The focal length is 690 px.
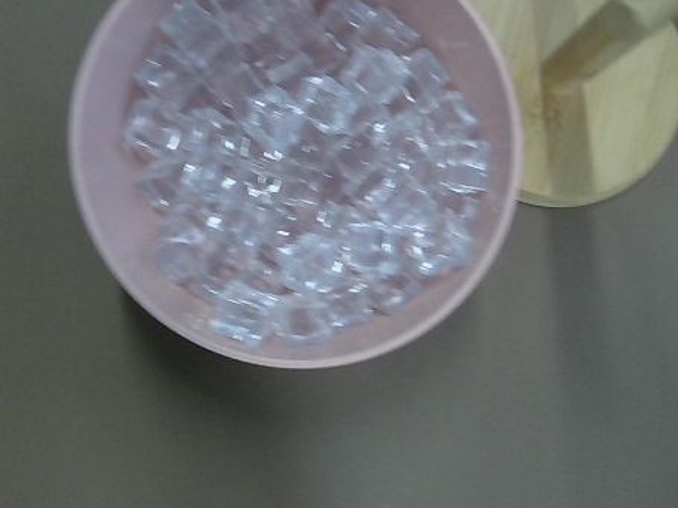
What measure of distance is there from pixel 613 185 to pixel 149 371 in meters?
0.287

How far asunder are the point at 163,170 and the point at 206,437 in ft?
0.510

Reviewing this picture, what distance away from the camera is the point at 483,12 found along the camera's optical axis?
1.301 feet

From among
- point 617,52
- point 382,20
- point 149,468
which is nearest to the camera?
point 617,52

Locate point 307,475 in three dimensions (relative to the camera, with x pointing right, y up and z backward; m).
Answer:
(-0.018, -0.127, -0.398)

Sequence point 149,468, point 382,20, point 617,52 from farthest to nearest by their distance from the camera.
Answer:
point 149,468
point 382,20
point 617,52

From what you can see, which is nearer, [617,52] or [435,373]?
[617,52]

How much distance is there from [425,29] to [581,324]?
0.194m

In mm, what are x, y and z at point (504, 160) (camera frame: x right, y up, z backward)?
(76, 43, -315)

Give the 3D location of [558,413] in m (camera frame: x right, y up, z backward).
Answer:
(0.127, -0.092, -0.404)

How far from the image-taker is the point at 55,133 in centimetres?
39.8

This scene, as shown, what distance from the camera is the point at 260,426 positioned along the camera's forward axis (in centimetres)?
39.8

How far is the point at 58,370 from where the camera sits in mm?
395

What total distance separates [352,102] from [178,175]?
0.096 meters

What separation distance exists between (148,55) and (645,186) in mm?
291

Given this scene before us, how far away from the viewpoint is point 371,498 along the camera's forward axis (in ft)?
1.309

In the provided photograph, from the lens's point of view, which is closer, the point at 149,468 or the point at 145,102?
the point at 145,102

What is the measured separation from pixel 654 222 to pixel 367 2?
0.213m

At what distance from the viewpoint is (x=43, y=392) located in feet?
1.293

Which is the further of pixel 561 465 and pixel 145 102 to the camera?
pixel 561 465

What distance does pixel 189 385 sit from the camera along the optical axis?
0.397 m

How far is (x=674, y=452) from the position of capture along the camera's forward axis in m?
0.406

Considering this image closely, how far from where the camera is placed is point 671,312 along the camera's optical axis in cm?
40.7
